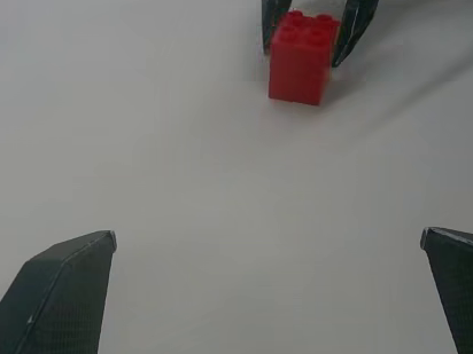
The estimate for the length of the red cube is 4.8 cm.
The true width of the red cube is 3.3 cm.
Looking through the camera, the red cube is about 23.6 cm away.
